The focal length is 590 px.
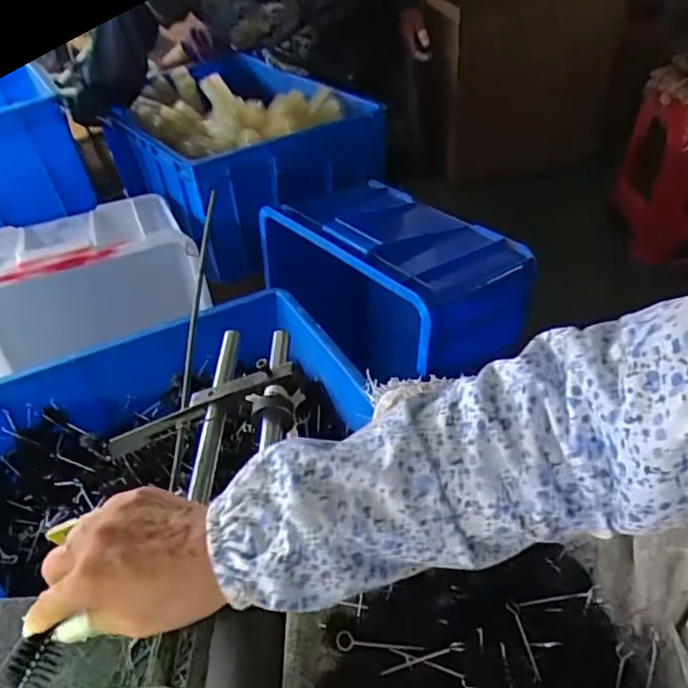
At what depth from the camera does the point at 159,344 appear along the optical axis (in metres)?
0.91

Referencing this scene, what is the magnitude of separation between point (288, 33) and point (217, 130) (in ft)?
0.85

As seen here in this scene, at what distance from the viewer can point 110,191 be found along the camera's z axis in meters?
1.74

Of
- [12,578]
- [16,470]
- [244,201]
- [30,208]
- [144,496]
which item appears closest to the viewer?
[144,496]

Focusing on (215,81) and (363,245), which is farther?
(215,81)

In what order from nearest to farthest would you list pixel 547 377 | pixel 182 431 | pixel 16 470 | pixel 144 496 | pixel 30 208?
pixel 547 377, pixel 144 496, pixel 182 431, pixel 16 470, pixel 30 208

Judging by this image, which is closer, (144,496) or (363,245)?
(144,496)

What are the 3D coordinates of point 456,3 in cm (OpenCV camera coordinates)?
(31.5, -95.0, 165.6)

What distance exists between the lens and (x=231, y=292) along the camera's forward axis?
1.09 meters

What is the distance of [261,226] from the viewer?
1.01m

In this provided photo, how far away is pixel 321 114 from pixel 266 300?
413 mm

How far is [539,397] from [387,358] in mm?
954

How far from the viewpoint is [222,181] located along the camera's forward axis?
97.0 centimetres

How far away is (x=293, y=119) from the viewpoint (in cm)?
109.1

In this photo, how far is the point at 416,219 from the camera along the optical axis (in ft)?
3.18

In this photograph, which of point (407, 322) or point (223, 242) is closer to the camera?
point (223, 242)

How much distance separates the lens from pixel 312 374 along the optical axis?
903mm

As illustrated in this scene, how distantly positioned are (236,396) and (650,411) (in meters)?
0.32

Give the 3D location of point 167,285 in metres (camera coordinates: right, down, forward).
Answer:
(-0.288, -0.095, 0.967)

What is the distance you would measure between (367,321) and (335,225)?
0.33 m

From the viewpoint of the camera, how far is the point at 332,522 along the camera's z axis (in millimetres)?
293

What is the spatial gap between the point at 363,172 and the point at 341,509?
878 mm

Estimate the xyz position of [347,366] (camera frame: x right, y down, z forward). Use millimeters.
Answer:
(5, 30, 802)
